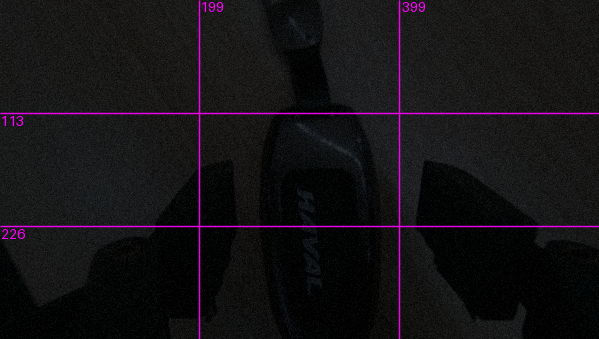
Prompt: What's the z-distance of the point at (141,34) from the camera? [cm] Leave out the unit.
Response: 14

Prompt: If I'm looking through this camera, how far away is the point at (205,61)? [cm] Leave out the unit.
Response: 14

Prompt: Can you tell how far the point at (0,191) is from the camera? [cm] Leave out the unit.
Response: 14

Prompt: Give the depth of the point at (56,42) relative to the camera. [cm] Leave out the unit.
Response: 14

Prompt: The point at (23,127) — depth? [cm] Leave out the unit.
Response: 14

